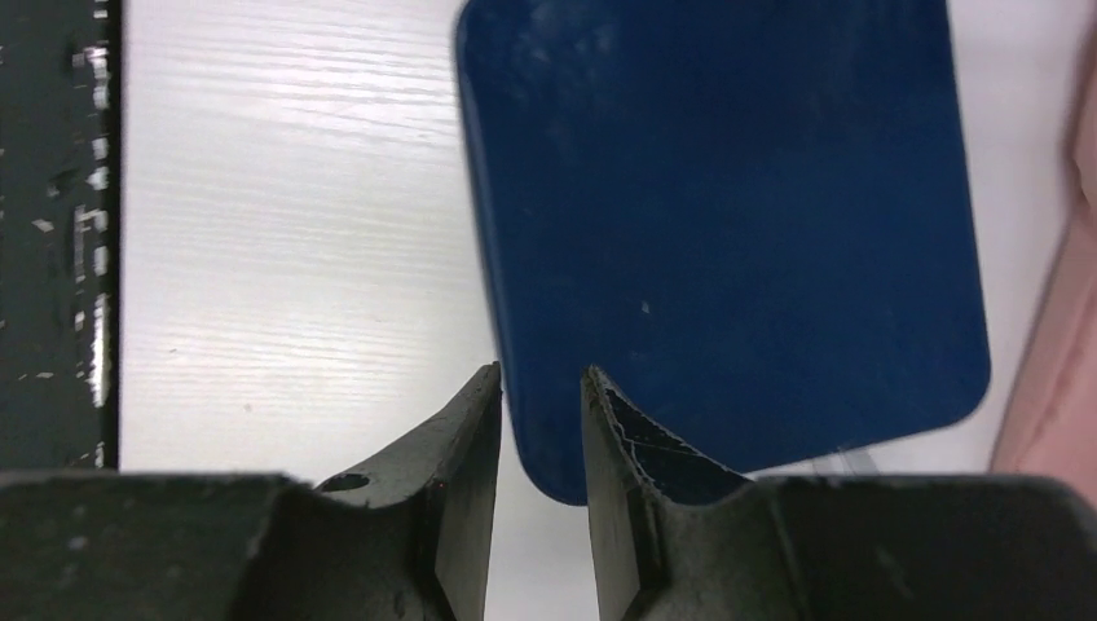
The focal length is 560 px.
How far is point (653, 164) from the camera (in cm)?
22.4
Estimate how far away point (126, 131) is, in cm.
23.0
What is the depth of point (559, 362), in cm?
22.2
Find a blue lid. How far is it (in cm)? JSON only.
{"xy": [718, 141], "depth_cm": 22.7}
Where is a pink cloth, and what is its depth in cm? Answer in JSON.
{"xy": [1049, 430], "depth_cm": 27.9}
